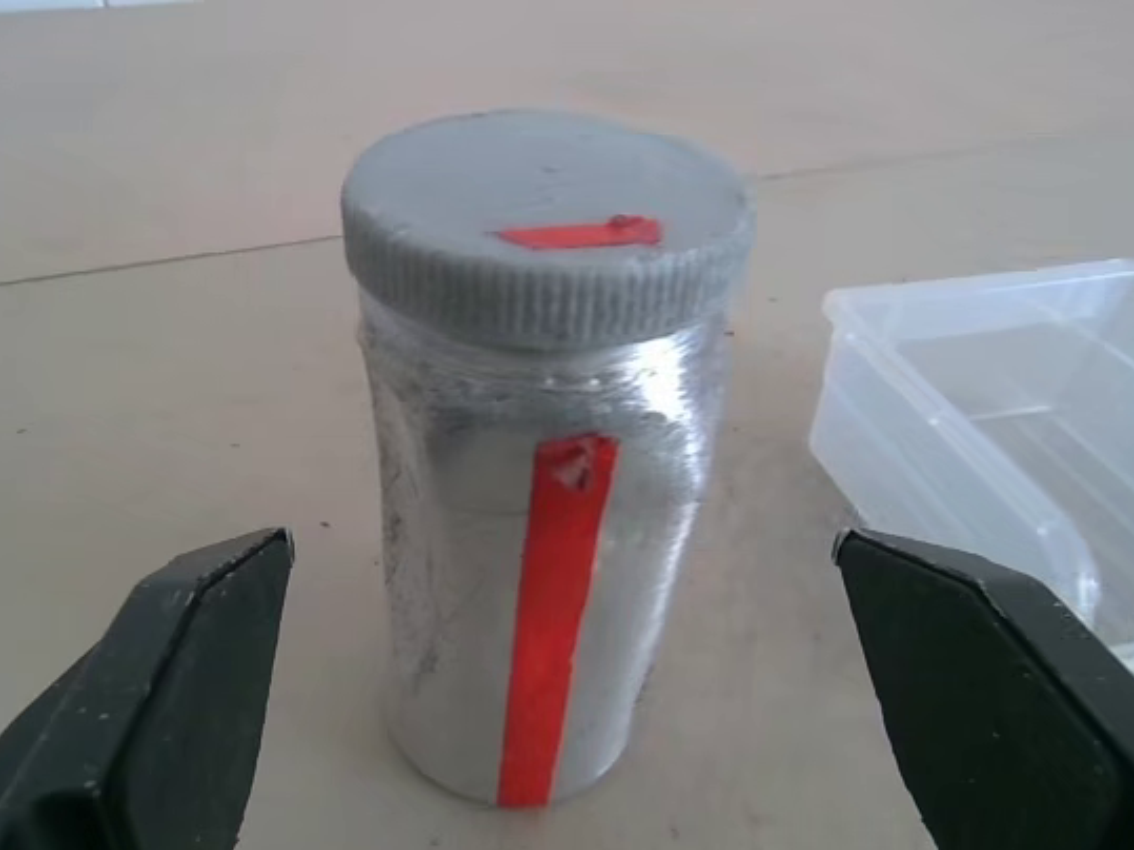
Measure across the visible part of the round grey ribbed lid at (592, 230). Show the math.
Actual size: about 4.8 cm
Endpoints: (343, 230), (752, 230)
Size in the image = 752 - 343 = 409 px
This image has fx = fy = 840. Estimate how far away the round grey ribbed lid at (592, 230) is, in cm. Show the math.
Distance = focal length * actual size / size in the image = 840 * 4.8 / 409 = 9.9 cm
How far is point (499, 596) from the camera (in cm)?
11.9
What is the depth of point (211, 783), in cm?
7.4
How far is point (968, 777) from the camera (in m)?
0.076
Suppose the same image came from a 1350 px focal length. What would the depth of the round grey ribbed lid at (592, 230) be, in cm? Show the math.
Distance = focal length * actual size / size in the image = 1350 * 4.8 / 409 = 15.8 cm
